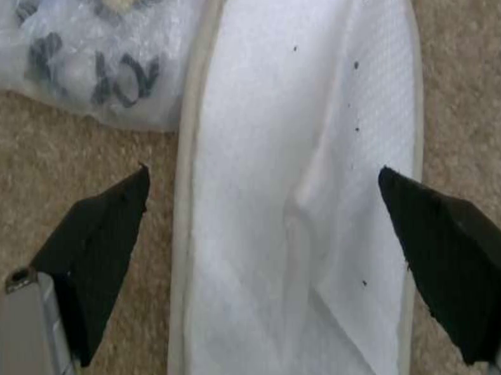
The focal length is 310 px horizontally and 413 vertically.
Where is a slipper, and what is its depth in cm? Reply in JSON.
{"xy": [303, 177], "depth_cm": 11.5}
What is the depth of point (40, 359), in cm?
5.7
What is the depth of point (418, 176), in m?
0.140
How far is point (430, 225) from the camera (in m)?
0.095
